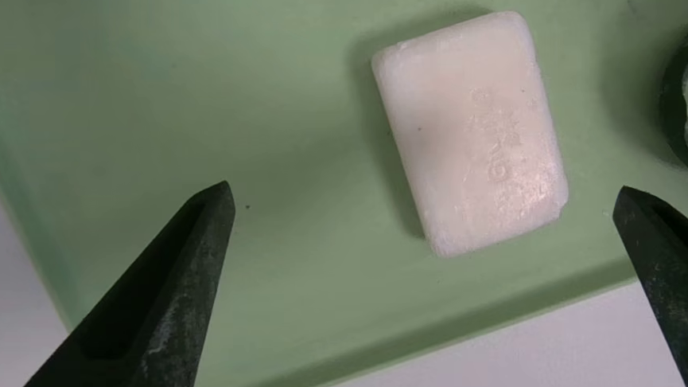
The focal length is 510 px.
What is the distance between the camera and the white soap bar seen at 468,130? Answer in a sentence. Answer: The white soap bar seen at 468,130 sits about 19.2 cm away.
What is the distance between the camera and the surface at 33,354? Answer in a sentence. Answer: The surface at 33,354 sits about 23.9 cm away.
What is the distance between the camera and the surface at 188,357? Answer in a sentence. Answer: The surface at 188,357 sits about 9.2 cm away.
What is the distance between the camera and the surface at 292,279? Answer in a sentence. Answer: The surface at 292,279 sits about 23.0 cm away.
